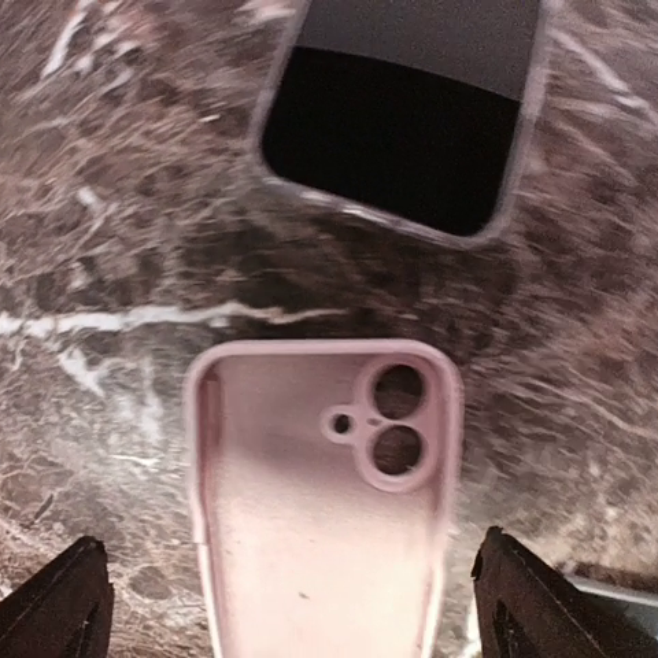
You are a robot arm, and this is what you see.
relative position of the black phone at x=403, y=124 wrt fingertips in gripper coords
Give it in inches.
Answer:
right: 1.2 inches, up: 3.4 inches, forward: 2.6 inches
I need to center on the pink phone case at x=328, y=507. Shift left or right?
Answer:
right
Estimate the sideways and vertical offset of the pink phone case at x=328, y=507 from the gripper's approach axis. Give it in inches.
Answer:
right: 0.4 inches, down: 0.9 inches
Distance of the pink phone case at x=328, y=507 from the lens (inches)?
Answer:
approximately 5.5 inches
